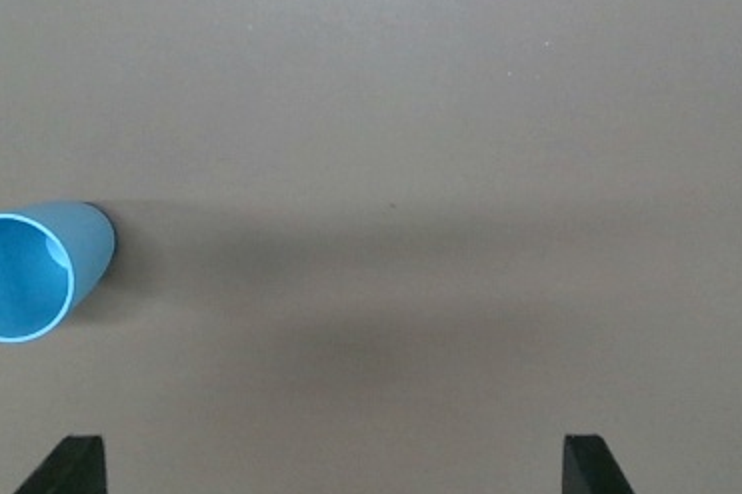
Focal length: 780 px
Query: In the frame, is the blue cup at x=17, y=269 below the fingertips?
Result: no
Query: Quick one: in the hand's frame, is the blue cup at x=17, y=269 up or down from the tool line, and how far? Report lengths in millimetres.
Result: down 43
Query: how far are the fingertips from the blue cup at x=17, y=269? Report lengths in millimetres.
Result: 426
